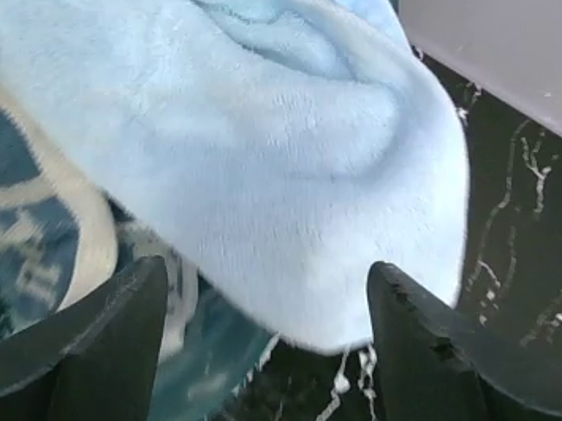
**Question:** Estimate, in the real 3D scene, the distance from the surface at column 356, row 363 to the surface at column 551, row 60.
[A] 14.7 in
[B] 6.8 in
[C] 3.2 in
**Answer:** [B]

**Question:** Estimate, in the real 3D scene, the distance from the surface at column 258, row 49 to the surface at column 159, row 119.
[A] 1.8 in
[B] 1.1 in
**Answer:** [A]

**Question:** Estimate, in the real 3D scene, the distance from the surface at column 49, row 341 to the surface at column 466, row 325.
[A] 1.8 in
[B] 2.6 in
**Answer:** [B]

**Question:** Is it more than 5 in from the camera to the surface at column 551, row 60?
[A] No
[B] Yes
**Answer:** [B]

